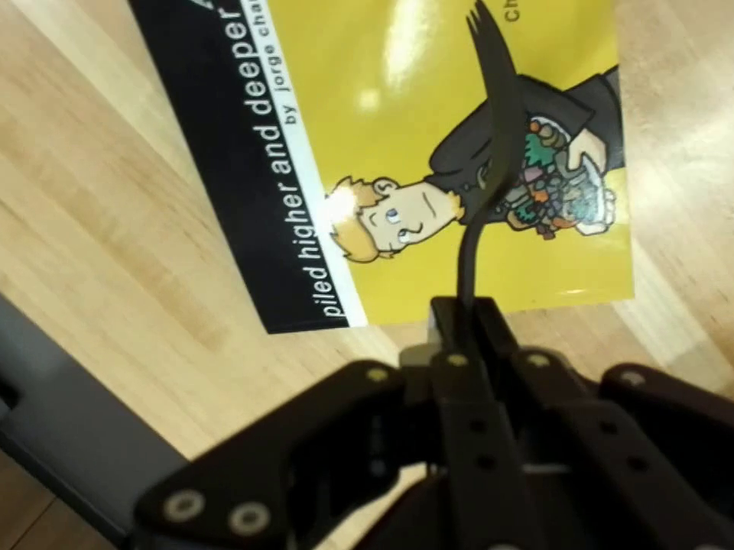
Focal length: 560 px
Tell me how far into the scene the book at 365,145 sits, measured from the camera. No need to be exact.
It's about 25 centimeters away.

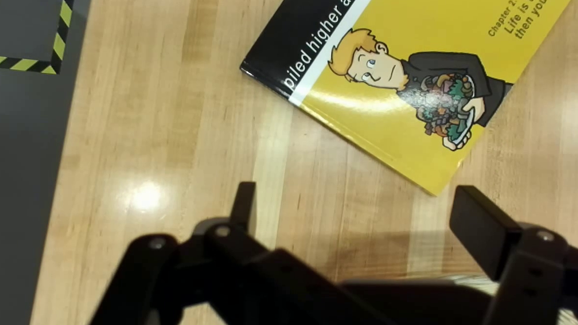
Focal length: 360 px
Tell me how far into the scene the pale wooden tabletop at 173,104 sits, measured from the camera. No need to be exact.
It's about 32 centimeters away.

